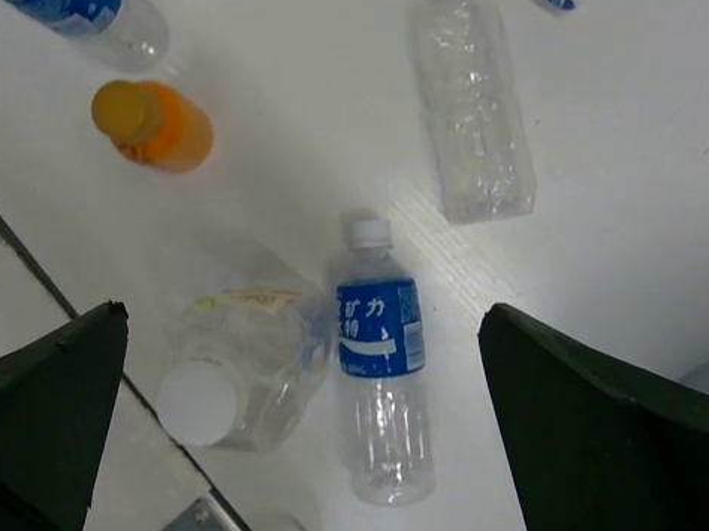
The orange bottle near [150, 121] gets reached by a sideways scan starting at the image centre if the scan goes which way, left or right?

left

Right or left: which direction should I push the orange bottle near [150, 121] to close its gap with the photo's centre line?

right

